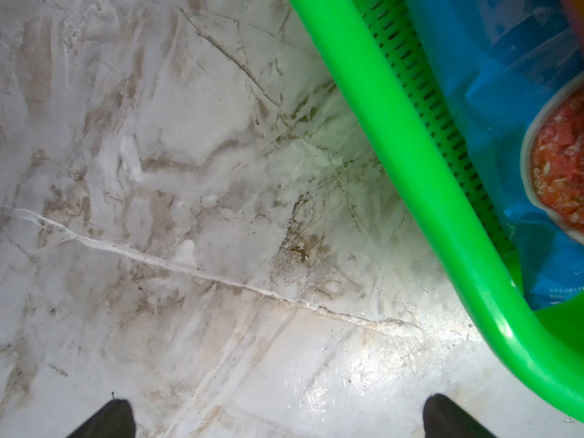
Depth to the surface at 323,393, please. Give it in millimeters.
195 millimeters
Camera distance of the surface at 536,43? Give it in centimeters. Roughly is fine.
12 centimeters
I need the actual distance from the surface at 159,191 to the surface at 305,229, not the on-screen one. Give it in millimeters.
101 millimeters
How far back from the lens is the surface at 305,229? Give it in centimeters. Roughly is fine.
19 centimeters
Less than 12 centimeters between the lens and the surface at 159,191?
Nope
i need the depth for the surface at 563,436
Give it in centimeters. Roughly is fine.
19 centimeters
